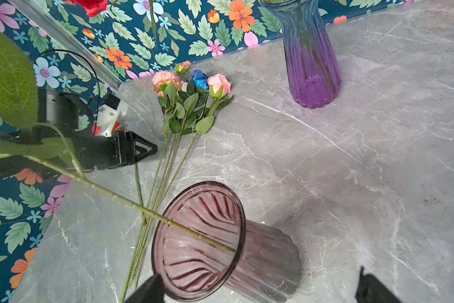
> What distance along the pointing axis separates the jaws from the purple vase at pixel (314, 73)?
About 14.7 in.
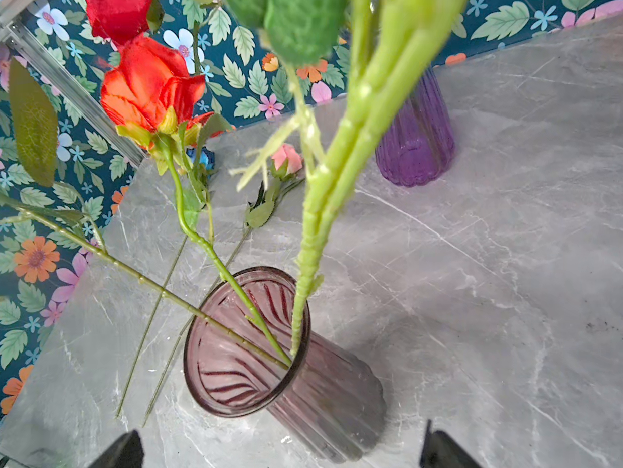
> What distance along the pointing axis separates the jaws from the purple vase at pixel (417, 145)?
About 15.1 in.
